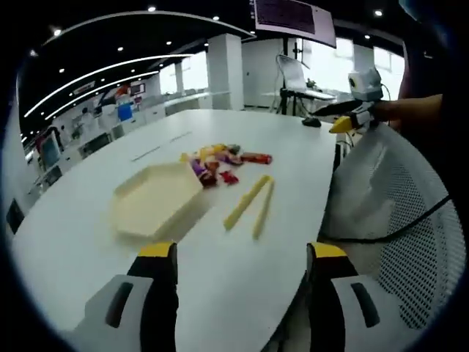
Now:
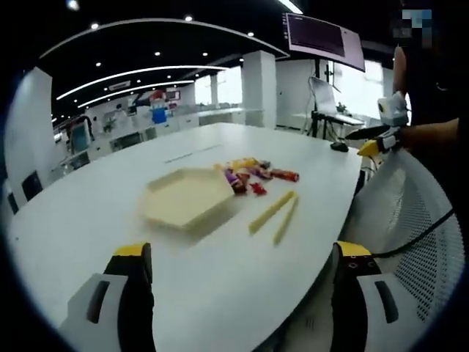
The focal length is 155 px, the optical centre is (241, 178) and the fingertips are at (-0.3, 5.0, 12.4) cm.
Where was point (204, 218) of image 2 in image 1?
[174, 222]
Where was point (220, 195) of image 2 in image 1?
[188, 191]
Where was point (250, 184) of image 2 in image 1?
[219, 173]
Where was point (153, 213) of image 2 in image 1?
[123, 222]
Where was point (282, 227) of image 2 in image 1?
[260, 217]
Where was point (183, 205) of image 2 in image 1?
[152, 208]
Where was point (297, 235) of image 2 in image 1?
[277, 224]
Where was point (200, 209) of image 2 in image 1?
[169, 211]
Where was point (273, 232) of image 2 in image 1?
[251, 224]
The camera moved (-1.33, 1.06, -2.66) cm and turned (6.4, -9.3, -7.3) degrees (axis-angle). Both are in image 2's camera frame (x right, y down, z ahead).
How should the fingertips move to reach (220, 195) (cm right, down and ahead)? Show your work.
Same point in image 1: (188, 191)
Lens distortion: small
Without the rotation = (188, 191) rotated by (-6.4, 9.3, 7.3) degrees = (212, 203)
Disparity in x = 212 - 220 = -8 px, too small to triangulate
Estimated depth ≈ 32.7 cm
Right of the camera = (x - centre x) × depth / focal length = (220 - 241) × 32.7 / 155 = -4.4 cm
Down from the camera = (y - centre y) × depth / focal length = (195 - 178) × 32.7 / 155 = 3.6 cm
Offset = (right, down, depth) - fingertips = (-4.4, 3.6, 32.7) - (-0.3, 5.0, 12.4) = (-4.1, -1.4, 20.3) cm
Would the fingertips close on that exact spot? no
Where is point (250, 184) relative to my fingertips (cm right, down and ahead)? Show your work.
Same point in image 1: (219, 173)
Lens distortion: small
Without the rotation = (219, 173) rotated by (-6.4, 9.3, 7.3) degrees = (244, 189)
Disparity in x = 244 - 250 = -6 px, too small to triangulate
Estimated depth ≈ 36.1 cm
Right of the camera = (x - centre x) × depth / focal length = (250 - 241) × 36.1 / 155 = 2.1 cm
Down from the camera = (y - centre y) × depth / focal length = (184 - 178) × 36.1 / 155 = 1.4 cm
Offset = (right, down, depth) - fingertips = (2.1, 1.4, 36.1) - (-0.3, 5.0, 12.4) = (2.4, -3.6, 23.7) cm
Would the fingertips close on that exact spot? no
